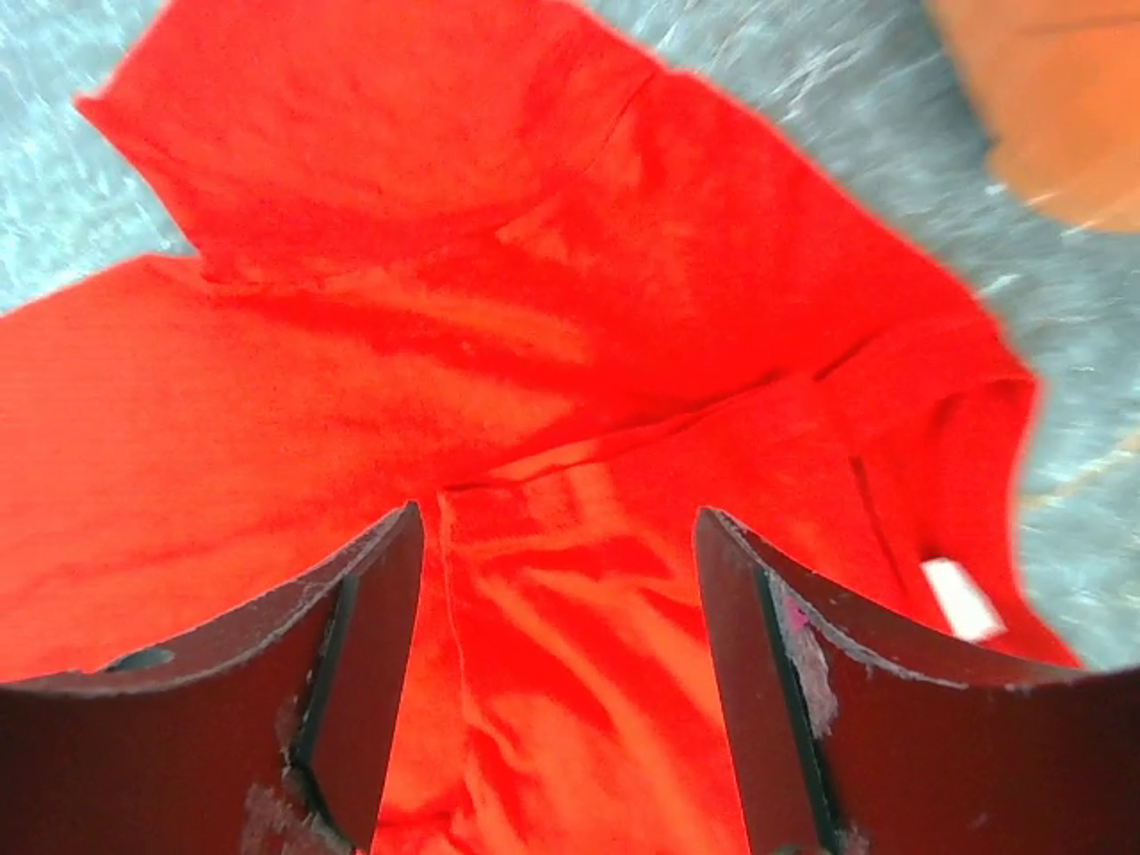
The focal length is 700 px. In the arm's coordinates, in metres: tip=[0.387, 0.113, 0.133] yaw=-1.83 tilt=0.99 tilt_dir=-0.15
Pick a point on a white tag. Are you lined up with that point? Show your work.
White tag: pixel (968, 610)
Where the gripper would land if it went straight down: (613, 519)
Offset right in the picture ≈ 0.119 m
Offset up in the picture ≈ -0.032 m
Picture right, in the arm's axes = (cos(yaw), sin(yaw)) = (cos(-1.83), sin(-1.83)) = (-0.256, -0.967)
Picture up, in the arm's axes = (-sin(yaw), cos(yaw)) = (0.967, -0.256)
Move = offset right · picture right + offset up · picture up = 0.119 · (-0.256, -0.967) + (-0.032) · (0.967, -0.256) = (-0.061, -0.107) m
Target = tip + move = (0.387, 0.113) + (-0.061, -0.107) = (0.326, 0.006) m
Length of the move = √((-0.061)² + (-0.107)²) = 0.123 m
Lined up (within 0.02 m)? 0.123 ≥ 0.02, so no
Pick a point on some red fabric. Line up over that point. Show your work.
Red fabric: pixel (517, 284)
Where the gripper would land if it went straight down: (613, 519)
Offset right in the picture ≈ -0.036 m
Offset up in the picture ≈ 0.092 m
Picture right, in the arm's axes = (cos(yaw), sin(yaw)) = (cos(-1.83), sin(-1.83)) = (-0.256, -0.967)
Picture up, in the arm's axes = (-sin(yaw), cos(yaw)) = (0.967, -0.256)
Move = offset right · picture right + offset up · picture up = -0.036 · (-0.256, -0.967) + 0.092 · (0.967, -0.256) = (0.098, 0.011) m
Target = tip + move = (0.387, 0.113) + (0.098, 0.011) = (0.485, 0.124) m
Length of the move = √(0.098² + 0.011²) = 0.099 m
Lined up already (within 0.02 m)? 0.099 ≥ 0.02, so no
